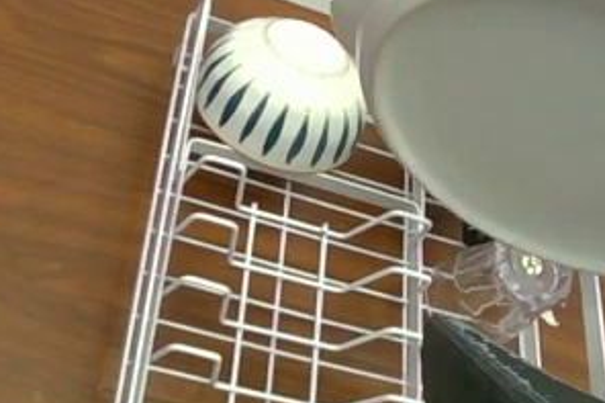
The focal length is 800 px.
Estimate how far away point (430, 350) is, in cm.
14.2
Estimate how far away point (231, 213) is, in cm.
53.2
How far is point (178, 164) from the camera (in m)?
0.462
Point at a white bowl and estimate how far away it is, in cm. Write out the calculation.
Location: (281, 93)
Edge pixels: (266, 167), (299, 21)
Apparent size = √((299 - 266)² + (167 - 21)²) = 150 px
Real size ≈ 9.3 cm
Distance = focal length · real size / apparent size = 800 · 9.3 / 150 = 49.6 cm
